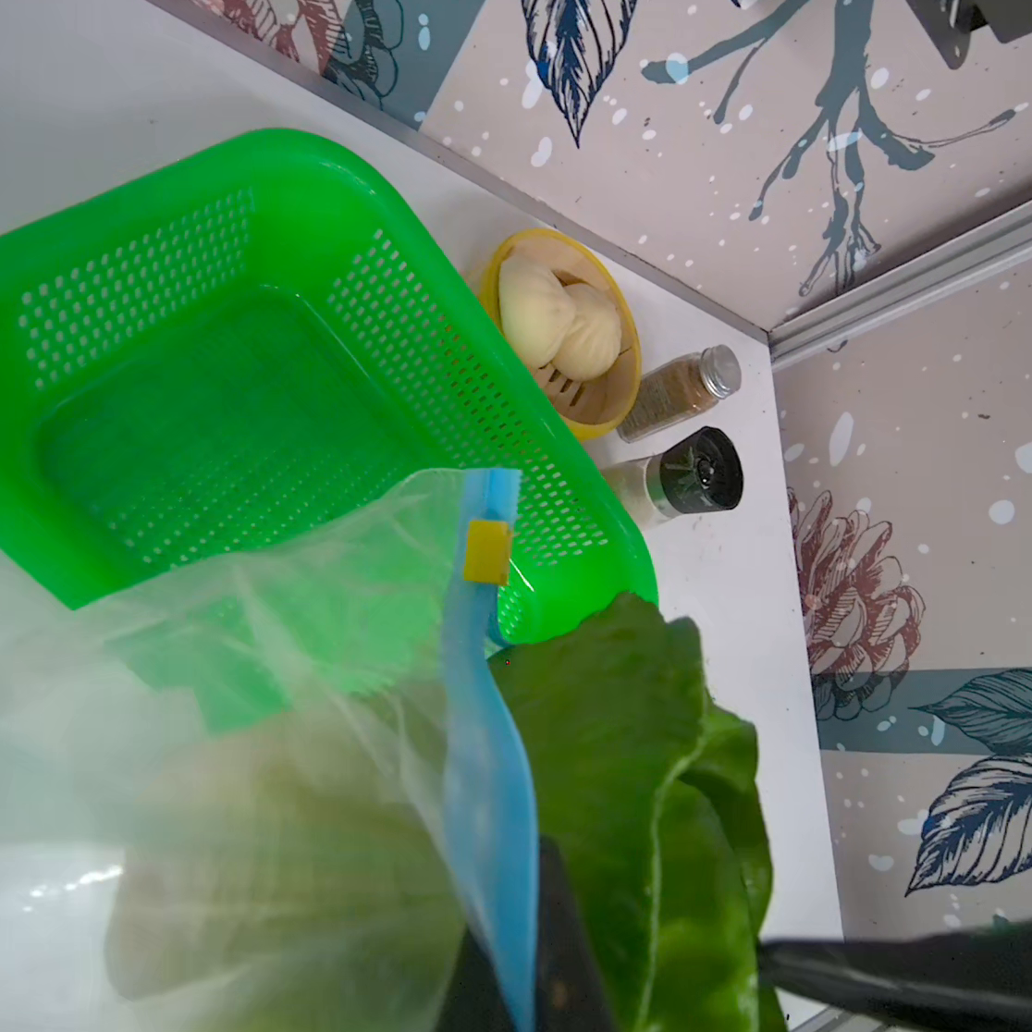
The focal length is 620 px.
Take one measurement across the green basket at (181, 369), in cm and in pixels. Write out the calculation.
Real size ≈ 26.4 cm
Opposite edges: (63, 600), (479, 305)
Apparent size = √((479 − 63)² + (600 − 305)²) = 510 px
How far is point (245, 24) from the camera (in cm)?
46.6
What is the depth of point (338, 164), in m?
0.349
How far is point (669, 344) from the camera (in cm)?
69.6
